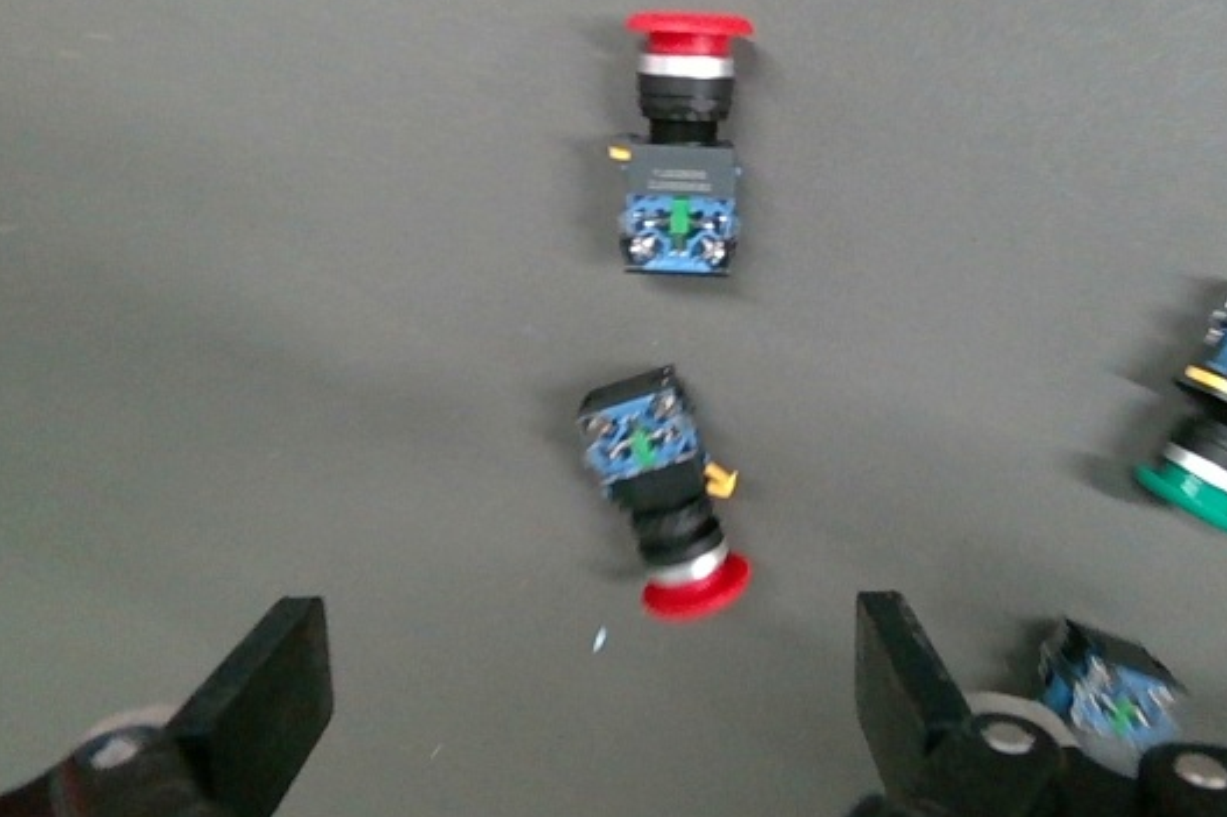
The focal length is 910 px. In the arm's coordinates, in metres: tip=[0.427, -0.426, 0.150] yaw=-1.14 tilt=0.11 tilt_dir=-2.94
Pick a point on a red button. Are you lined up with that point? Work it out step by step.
Red button: pixel (667, 496)
Spot straight below the gripper: (630, 428)
Gap right in the image ≈ 0.011 m
Gap up in the image ≈ -0.024 m
Image right, in the arm's axes = (cos(yaw), sin(yaw)) = (cos(-1.14), sin(-1.14)) = (0.418, -0.909)
Image up, in the arm's axes = (-sin(yaw), cos(yaw)) = (0.909, 0.418)
Move = gap right · image right + gap up · image up = 0.011 · (0.418, -0.909) + (-0.024) · (0.909, 0.418) = (-0.017, -0.020) m
Target = tip + move = (0.427, -0.426) + (-0.017, -0.020) = (0.410, -0.446) m
Distance to move = √((-0.017)² + (-0.020)²) = 0.026 m
Lined up (within 0.02 m)? 0.026 ≥ 0.02, so no
